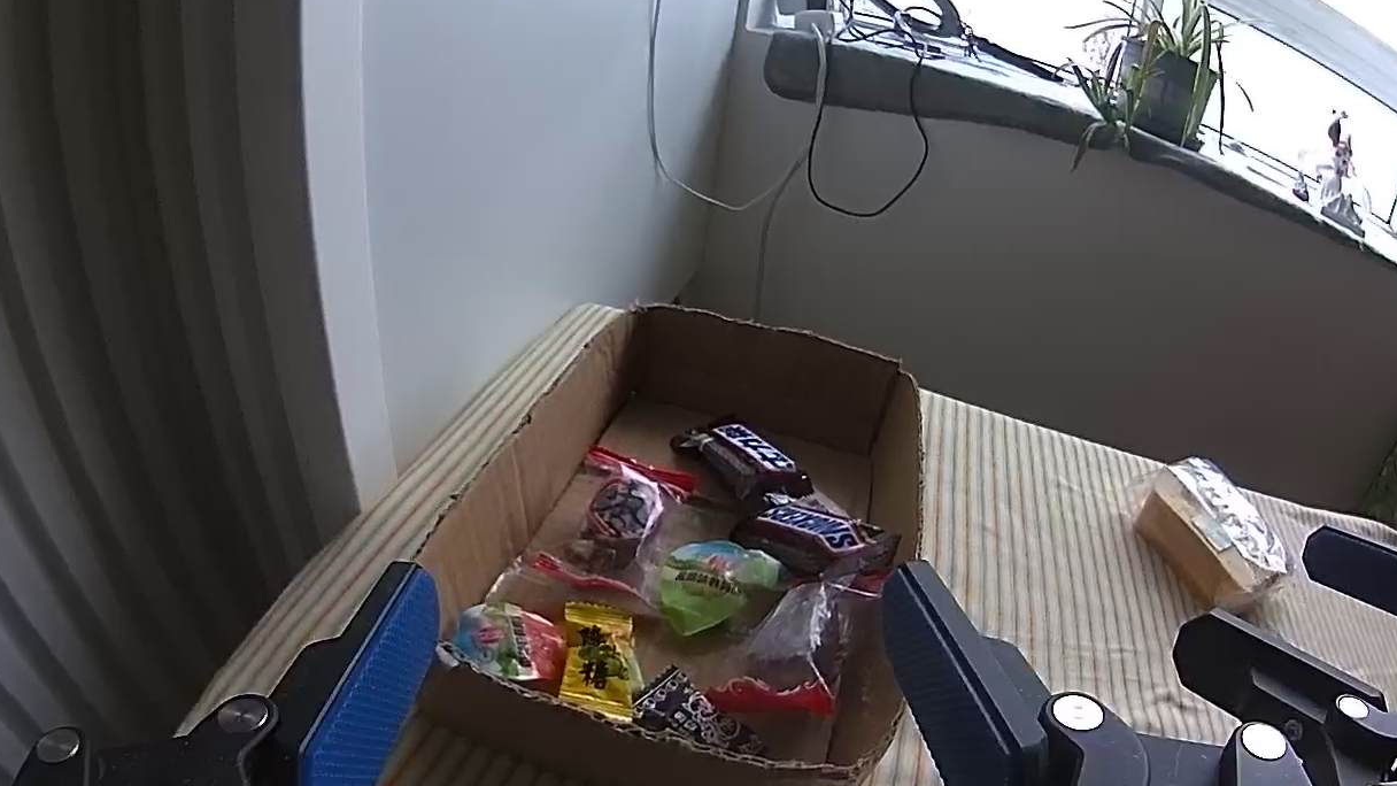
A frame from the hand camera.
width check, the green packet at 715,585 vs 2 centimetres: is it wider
yes
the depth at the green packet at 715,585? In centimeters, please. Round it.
approximately 28 centimetres
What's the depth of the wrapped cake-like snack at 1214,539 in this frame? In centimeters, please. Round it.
approximately 32 centimetres
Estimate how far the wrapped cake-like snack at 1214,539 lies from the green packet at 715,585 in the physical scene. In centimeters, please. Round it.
approximately 31 centimetres
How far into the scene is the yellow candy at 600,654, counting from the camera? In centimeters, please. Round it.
approximately 25 centimetres
